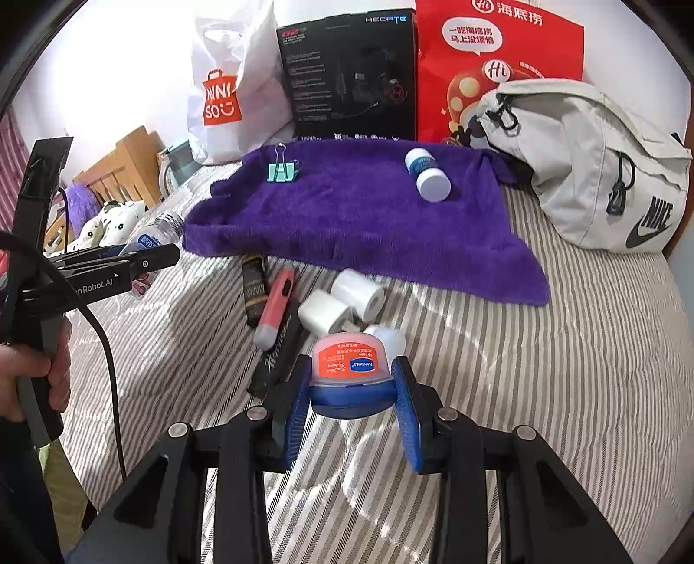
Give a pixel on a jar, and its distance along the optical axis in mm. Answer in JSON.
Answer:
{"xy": [351, 369], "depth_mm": 106}

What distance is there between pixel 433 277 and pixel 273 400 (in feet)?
0.52

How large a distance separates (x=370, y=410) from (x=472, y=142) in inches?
14.05

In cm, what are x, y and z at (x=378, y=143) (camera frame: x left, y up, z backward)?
(-3.5, 20.6, -31.9)

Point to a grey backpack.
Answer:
(581, 161)

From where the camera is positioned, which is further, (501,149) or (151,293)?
(151,293)

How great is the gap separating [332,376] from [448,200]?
24.4 cm

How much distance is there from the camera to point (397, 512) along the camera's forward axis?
11.6cm

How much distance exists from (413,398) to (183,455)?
0.242 ft

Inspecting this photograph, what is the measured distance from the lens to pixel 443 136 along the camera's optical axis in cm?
31.0

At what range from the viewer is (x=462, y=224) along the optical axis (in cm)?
24.5

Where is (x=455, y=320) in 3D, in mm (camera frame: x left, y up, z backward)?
(-77, -19, -189)

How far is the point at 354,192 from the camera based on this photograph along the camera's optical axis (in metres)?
0.30

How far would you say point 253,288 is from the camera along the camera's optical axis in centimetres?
21.9

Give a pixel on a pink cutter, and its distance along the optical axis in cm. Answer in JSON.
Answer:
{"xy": [276, 309], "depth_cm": 19.2}

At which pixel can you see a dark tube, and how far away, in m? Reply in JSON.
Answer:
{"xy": [254, 289], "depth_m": 0.218}

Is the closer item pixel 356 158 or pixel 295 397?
pixel 295 397

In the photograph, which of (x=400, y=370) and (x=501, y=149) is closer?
(x=400, y=370)

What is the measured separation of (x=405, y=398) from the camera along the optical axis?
8.7 centimetres

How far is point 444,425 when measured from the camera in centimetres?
6.9

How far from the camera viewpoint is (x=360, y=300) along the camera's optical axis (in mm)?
180

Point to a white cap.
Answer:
[388,337]
